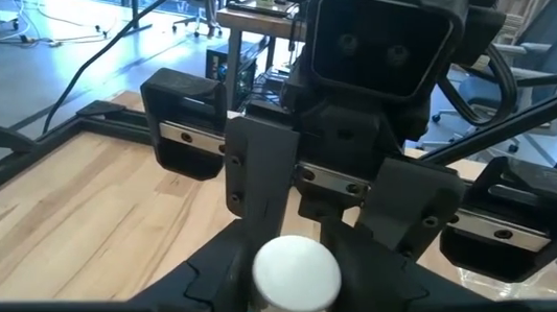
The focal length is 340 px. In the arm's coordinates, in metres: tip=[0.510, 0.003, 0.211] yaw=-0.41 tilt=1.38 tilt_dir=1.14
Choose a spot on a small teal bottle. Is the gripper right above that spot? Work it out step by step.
Small teal bottle: pixel (297, 278)
Spot straight below the gripper: below the picture
Offset right in the picture ≈ 0.000 m
Offset up in the picture ≈ -0.025 m, ignoring height (the point only appears above the landing spot because of the viewpoint)
Picture right, in the arm's axes = (cos(yaw), sin(yaw)) = (cos(-0.41), sin(-0.41)) = (0.917, -0.399)
Picture up, in the arm's axes = (-sin(yaw), cos(yaw)) = (0.399, 0.917)
Move = offset right · picture right + offset up · picture up = 0.000 · (0.917, -0.399) + (-0.025) · (0.399, 0.917) = (-0.010, -0.023) m
Goal = tip + move = (0.510, 0.003) + (-0.010, -0.023) = (0.500, -0.020) m
Distance to move = √((-0.010)² + (-0.023)²) = 0.025 m
Lined up (within 0.02 m)? 0.025 ≥ 0.02, so no
